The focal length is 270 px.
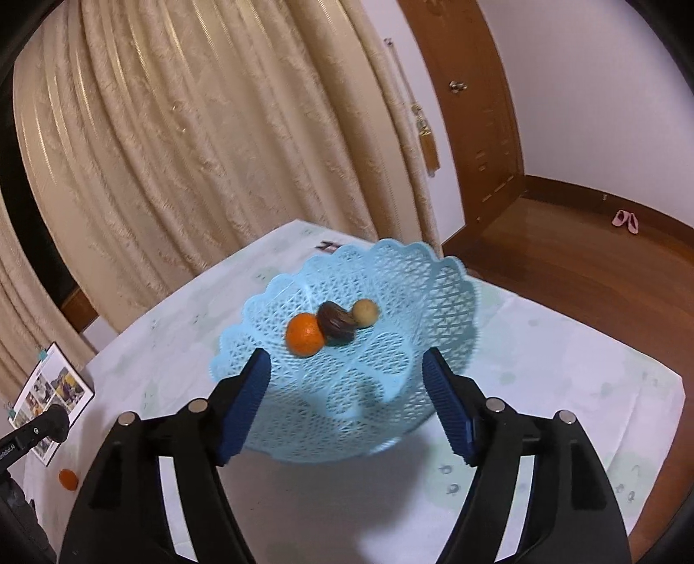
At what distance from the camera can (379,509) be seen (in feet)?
0.385

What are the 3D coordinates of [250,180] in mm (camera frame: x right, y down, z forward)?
(-287, -316, 729)

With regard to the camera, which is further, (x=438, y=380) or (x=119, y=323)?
(x=119, y=323)

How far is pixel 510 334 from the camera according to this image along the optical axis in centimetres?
18.2

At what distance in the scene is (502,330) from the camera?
189 millimetres

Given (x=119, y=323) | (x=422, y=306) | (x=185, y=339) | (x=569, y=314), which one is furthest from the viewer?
(x=569, y=314)

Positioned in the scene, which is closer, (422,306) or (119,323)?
(422,306)

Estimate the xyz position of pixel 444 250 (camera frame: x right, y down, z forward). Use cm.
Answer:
(54.9, -18.9, 138.3)

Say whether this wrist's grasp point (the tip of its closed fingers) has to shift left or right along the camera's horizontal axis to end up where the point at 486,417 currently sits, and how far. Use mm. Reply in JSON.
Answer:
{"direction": "right", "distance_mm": 43}

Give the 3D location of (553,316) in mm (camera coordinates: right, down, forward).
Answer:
(178, 26, 175)

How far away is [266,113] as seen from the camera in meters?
0.614

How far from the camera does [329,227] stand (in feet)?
2.830

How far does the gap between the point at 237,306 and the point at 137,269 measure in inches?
16.79

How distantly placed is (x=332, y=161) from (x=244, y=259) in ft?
1.495

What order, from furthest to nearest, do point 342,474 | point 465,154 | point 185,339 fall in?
point 465,154 > point 185,339 > point 342,474

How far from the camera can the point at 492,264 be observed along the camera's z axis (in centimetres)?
134.8

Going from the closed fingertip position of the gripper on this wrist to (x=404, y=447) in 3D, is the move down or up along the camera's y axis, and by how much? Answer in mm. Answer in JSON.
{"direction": "down", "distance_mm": 70}

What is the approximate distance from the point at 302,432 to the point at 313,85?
83.8 cm

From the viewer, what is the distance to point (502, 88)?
4.222 ft

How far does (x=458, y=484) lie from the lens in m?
0.114

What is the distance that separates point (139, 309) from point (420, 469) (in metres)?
0.833

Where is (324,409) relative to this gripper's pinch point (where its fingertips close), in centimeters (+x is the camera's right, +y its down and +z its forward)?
(-1.7, 6.0, 6.2)

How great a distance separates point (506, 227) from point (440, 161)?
2.598 ft

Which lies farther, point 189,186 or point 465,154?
point 465,154

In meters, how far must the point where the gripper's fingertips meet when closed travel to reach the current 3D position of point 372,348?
0.098

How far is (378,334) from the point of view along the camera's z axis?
0.234 m

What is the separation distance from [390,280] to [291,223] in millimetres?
381
